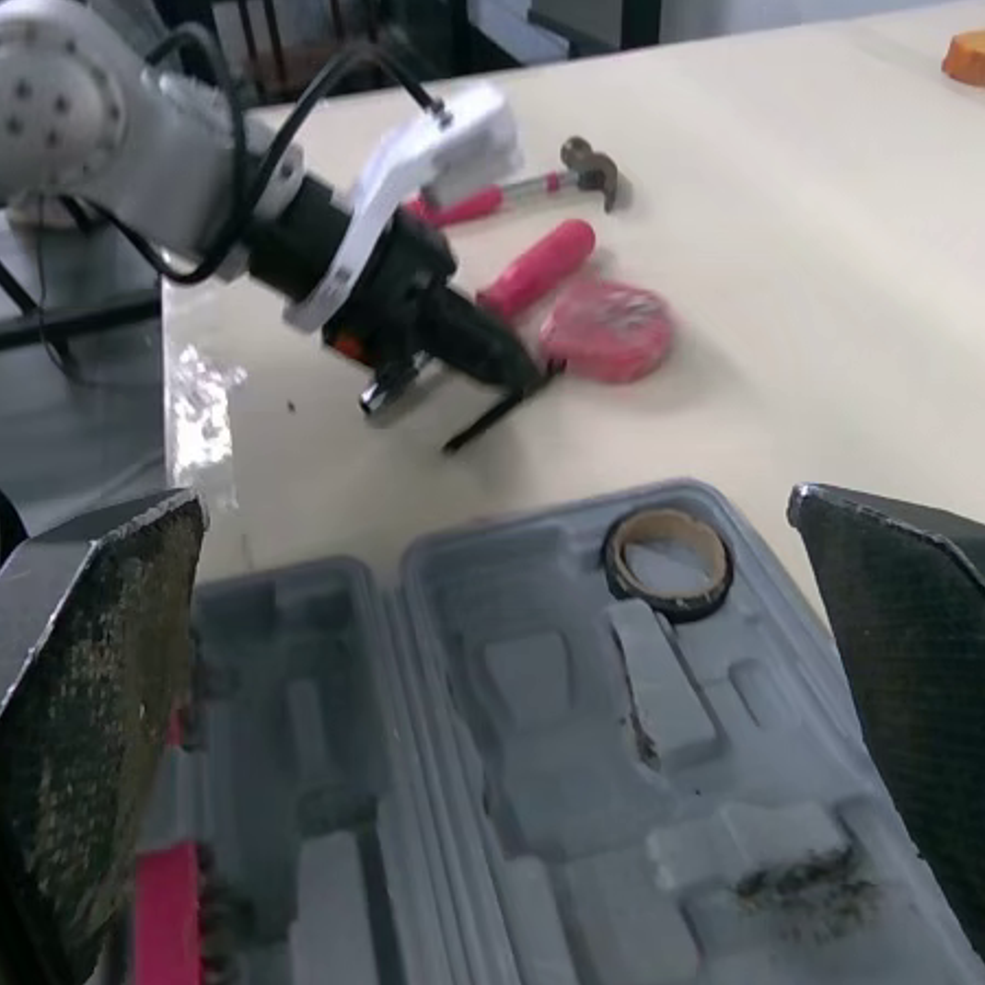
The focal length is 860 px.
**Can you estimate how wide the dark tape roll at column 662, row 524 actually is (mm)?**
Best guess: 43 mm.

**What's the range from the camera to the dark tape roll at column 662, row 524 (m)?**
Roughly 0.307 m from the viewpoint.

